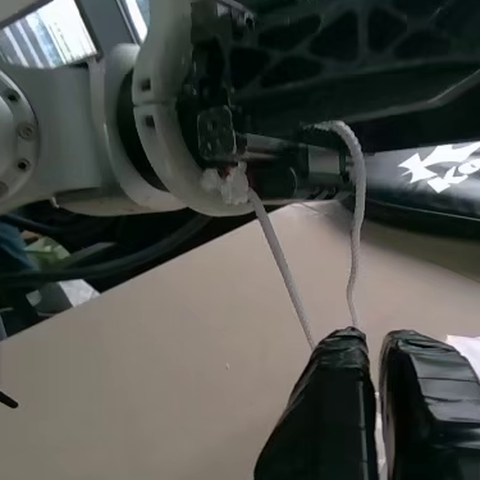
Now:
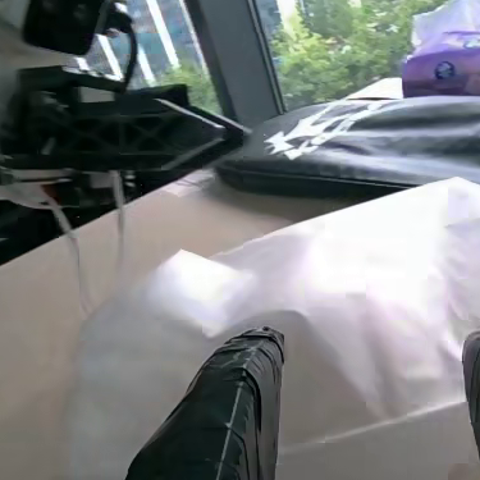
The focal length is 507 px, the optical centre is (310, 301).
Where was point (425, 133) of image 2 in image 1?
out of view
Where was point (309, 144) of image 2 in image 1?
[456, 172]
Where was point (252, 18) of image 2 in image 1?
hidden
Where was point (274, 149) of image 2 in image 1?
[413, 176]
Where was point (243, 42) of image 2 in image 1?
hidden
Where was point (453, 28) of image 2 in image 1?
out of view
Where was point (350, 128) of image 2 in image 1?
out of view
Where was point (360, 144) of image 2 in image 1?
out of view
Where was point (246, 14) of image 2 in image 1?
hidden
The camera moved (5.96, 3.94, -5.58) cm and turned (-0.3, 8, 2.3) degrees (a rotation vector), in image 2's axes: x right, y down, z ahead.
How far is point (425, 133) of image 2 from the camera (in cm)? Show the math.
Same point in image 1: out of view, so can't triangulate
Depth ~ 43.9 cm
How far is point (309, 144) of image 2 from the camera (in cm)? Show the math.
Same point in image 1: (456, 172)
Lens distortion: small
With the camera's turn undone = (456, 172) rotated by (0.3, -8, -2.3) degrees = (377, 169)
Parallax in x = 377 - 309 = 68 px
Pixels from centre = 377 - 310 = 67 px
Depth = (focal length * move right - pixels from centre * move ahead) / parallax = (507 * 5.96 - 67 * (-5.58)) / 68 = (3021.72 - (-373.86)) / 68 = 3395.58 / 68 = 49.9 cm
